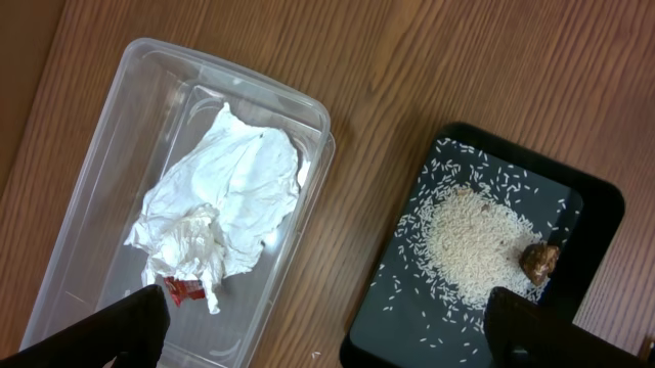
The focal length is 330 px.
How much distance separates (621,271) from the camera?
1.124ft

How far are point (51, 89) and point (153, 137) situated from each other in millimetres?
159

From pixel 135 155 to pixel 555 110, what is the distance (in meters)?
0.45

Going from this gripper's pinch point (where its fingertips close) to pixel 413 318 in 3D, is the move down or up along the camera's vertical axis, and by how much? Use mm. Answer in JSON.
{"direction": "down", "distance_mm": 113}

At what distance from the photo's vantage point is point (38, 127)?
1.324 ft

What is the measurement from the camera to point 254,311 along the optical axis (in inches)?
14.88

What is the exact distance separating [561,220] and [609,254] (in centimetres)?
6.2

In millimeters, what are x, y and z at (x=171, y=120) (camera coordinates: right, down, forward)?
(-173, -71, 375)

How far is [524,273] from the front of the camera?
1.138ft

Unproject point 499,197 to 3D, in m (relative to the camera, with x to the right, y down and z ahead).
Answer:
(0.185, 0.016, 0.348)

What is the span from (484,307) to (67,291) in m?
0.42

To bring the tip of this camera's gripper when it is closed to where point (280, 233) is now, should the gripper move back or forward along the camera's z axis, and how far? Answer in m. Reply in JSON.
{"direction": "forward", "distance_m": 0.270}

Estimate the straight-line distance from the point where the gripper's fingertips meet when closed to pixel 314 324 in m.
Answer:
0.31

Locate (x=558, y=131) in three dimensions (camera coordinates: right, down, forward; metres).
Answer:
(0.246, -0.054, 0.346)

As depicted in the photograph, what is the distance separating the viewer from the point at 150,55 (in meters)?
0.29

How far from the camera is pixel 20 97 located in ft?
1.29

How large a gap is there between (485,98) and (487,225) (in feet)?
0.44

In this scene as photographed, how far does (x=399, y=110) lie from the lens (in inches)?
14.23

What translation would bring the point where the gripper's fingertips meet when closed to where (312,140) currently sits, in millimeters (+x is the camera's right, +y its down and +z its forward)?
(-13, -80, 265)

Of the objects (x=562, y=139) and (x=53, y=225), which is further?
(x=53, y=225)

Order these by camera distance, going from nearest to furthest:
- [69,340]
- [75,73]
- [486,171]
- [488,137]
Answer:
[69,340]
[488,137]
[486,171]
[75,73]

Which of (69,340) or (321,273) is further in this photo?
(321,273)

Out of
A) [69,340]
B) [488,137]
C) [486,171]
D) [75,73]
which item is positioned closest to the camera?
[69,340]

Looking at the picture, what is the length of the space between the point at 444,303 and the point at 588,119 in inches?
9.67

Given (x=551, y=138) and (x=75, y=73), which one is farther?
(x=75, y=73)

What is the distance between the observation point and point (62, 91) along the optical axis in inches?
15.74

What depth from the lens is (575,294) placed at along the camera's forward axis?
1.050 feet
